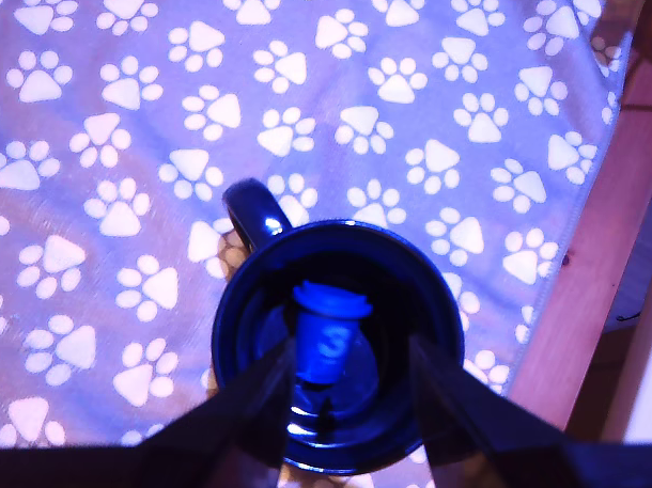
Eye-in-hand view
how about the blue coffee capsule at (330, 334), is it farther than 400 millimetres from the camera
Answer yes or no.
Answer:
No
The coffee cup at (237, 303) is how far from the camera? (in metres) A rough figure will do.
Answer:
Around 0.17 metres
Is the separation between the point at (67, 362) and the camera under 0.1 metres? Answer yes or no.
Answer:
No
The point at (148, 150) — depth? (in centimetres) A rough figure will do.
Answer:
Around 26 centimetres
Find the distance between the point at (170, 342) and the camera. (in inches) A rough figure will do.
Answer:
Around 9 inches
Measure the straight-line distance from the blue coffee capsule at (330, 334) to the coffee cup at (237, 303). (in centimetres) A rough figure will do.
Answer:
Around 5 centimetres
